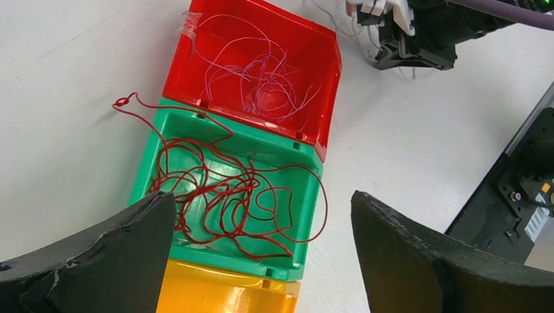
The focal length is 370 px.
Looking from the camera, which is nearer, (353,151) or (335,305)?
(335,305)

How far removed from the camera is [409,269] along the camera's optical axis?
0.091 m

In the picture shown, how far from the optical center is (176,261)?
27.9 cm

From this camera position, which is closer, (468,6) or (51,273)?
(51,273)

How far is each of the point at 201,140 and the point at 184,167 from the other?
0.038 meters

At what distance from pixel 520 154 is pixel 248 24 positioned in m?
0.465

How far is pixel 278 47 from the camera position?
1.237 ft

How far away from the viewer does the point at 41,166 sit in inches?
12.47

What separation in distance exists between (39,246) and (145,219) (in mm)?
262

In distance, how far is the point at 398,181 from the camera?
18.46 inches

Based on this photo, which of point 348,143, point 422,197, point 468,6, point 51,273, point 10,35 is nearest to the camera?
point 51,273

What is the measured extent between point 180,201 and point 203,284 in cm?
8.5

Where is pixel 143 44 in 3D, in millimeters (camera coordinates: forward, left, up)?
(366, 136, 114)

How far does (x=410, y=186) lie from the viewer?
0.476 m

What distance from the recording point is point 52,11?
0.336 meters

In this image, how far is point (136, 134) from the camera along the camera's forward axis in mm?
352

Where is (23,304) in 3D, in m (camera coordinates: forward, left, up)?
(0.057, 0.040, -0.024)

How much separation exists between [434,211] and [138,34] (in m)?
0.416

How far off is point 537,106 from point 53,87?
68.7 cm

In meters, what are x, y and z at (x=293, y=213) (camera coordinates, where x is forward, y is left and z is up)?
(0.365, -0.016, -0.057)

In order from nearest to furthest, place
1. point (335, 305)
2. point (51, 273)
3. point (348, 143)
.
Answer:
point (51, 273) < point (335, 305) < point (348, 143)

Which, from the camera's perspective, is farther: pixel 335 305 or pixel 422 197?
pixel 422 197

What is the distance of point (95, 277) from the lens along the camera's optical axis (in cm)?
8.1
